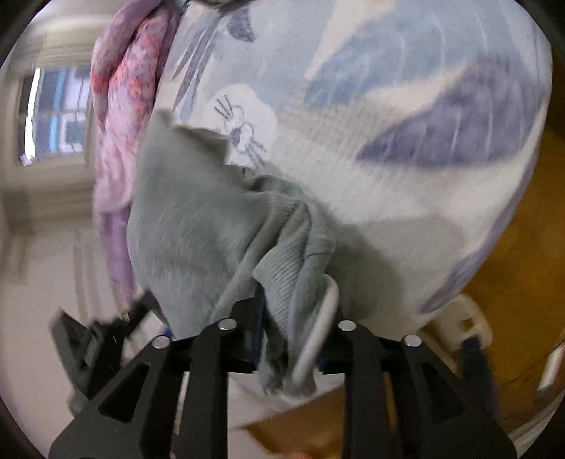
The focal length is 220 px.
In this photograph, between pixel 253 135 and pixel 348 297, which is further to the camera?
pixel 253 135

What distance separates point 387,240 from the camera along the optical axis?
0.133 metres

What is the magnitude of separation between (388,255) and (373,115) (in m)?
0.098

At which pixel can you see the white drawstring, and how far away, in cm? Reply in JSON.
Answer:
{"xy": [317, 339], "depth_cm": 7.6}

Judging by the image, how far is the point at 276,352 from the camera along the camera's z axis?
9.2cm

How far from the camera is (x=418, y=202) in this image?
116 mm

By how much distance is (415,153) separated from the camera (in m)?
0.112

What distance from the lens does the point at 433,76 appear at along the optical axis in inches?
3.51

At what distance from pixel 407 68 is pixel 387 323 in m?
0.184

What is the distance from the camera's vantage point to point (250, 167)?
0.223 m

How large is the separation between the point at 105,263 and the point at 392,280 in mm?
3635

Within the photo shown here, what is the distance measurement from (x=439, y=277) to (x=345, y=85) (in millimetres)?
154

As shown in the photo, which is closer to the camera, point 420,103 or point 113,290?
point 420,103

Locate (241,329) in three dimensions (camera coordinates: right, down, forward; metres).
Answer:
(-0.015, 0.039, 0.079)

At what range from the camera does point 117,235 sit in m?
0.841

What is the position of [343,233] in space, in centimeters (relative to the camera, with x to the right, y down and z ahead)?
(4.6, 0.1, 15.6)

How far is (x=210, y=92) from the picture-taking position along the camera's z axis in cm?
27.9
